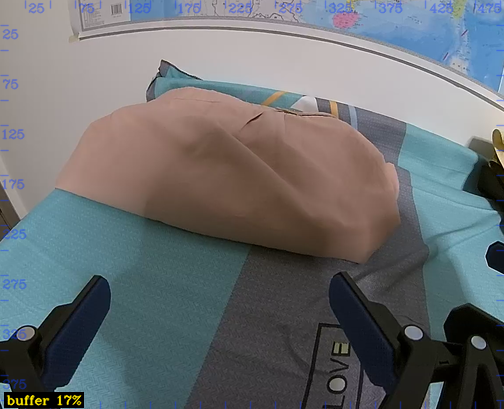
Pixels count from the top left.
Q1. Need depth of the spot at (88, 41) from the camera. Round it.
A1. 40 cm.

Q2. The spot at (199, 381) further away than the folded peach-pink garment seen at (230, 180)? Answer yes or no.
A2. No.

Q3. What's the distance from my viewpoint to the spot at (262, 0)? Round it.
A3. 31 cm.

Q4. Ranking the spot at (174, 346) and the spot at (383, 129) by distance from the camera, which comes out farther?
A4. The spot at (383, 129).

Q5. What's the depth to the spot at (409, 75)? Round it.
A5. 32 cm.

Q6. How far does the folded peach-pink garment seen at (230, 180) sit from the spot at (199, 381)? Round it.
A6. 15 cm.

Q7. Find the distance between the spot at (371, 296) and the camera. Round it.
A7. 19 cm.

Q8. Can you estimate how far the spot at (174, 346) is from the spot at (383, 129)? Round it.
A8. 38 cm.

